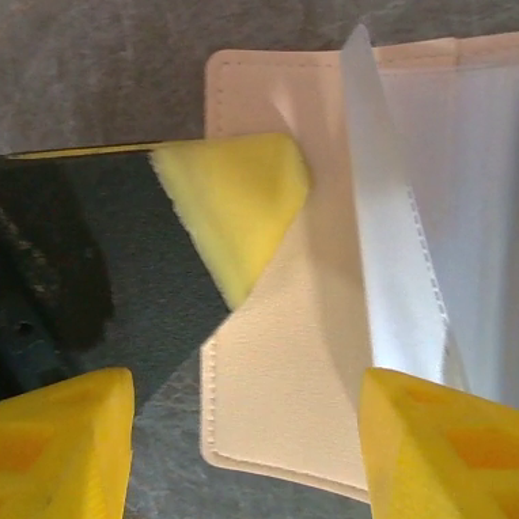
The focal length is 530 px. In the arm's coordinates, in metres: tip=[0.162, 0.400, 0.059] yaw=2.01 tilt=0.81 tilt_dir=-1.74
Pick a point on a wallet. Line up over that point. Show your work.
Wallet: pixel (284, 364)
Spot straight below the gripper: (363, 339)
Gap right in the picture ≈ -0.022 m
Gap up in the picture ≈ -0.011 m
Picture right, in the arm's axes = (cos(yaw), sin(yaw)) = (cos(2.01), sin(2.01)) = (-0.425, 0.905)
Picture up, in the arm's axes = (-sin(yaw), cos(yaw)) = (-0.905, -0.425)
Move = gap right × picture right + gap up × picture up = -0.022 × (-0.425, 0.905) + (-0.011) × (-0.905, -0.425) = (0.019, -0.015) m
Goal = tip + move = (0.162, 0.400) + (0.019, -0.015) = (0.181, 0.385) m
Distance to move = √(0.019² + (-0.015)²) = 0.024 m
Lined up to begin with (within 0.02 m)? 0.024 ≥ 0.02, so no
